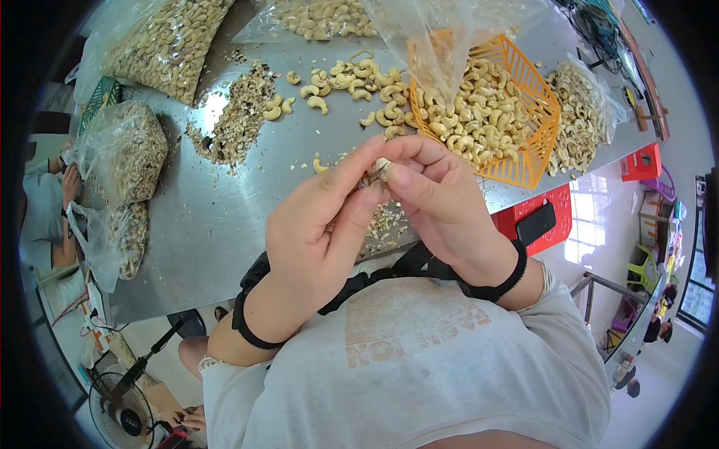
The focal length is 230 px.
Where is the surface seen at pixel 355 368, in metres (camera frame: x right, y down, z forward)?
(-0.011, 0.101, 0.140)

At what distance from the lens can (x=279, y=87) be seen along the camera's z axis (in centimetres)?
27.1

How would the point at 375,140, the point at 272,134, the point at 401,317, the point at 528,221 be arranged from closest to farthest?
the point at 375,140
the point at 401,317
the point at 272,134
the point at 528,221

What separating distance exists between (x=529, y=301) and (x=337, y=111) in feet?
1.119

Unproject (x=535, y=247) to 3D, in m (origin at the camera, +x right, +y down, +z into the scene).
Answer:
(0.504, 0.068, 0.572)

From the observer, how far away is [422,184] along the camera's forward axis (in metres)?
0.130

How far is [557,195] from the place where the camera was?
55.8 centimetres

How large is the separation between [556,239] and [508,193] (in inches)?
19.31

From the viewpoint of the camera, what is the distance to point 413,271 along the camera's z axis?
28.9cm

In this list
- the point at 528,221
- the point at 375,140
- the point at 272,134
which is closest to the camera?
the point at 375,140

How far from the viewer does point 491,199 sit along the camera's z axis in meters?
0.309

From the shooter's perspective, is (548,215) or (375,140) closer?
(375,140)

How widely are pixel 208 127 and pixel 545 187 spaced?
0.569m

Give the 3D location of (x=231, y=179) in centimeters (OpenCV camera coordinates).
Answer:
(-19.9, -6.6, 28.2)

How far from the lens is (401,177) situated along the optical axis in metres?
0.124

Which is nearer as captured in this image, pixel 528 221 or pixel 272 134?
pixel 272 134

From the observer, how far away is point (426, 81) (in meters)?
0.264

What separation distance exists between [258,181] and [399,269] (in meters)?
0.227

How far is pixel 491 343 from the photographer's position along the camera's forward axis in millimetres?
135

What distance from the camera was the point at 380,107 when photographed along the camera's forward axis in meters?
0.283

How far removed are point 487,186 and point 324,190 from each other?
273mm

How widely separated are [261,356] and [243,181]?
228 mm

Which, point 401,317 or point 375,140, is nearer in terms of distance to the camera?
point 375,140
